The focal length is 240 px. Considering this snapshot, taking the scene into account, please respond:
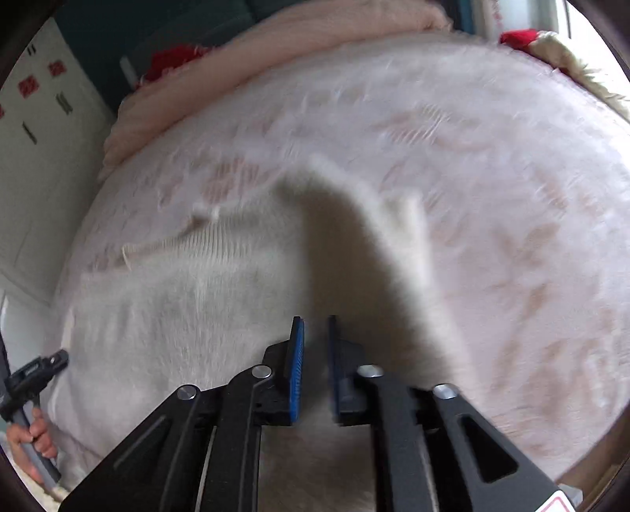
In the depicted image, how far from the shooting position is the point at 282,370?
0.09m

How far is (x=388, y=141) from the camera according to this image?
25.2cm

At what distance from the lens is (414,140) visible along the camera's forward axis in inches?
9.55

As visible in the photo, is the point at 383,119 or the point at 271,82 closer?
the point at 383,119

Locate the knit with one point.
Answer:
(354,236)

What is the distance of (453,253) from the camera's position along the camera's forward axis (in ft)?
0.53

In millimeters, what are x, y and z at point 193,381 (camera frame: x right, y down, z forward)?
(-100, 94, 165)

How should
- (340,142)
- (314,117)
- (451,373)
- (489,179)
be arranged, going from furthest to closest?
(314,117)
(340,142)
(489,179)
(451,373)

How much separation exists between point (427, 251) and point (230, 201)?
0.22m

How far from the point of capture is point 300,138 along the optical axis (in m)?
0.31

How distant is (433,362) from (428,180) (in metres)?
0.17

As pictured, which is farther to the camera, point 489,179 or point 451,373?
point 489,179

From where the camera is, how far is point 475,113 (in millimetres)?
248

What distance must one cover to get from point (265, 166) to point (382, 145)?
0.483 ft

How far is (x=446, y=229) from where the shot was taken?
174mm

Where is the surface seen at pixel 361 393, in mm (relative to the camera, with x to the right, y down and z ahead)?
(15, 43, 73)

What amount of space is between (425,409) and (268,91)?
2.182 ft

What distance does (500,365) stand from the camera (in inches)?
4.46
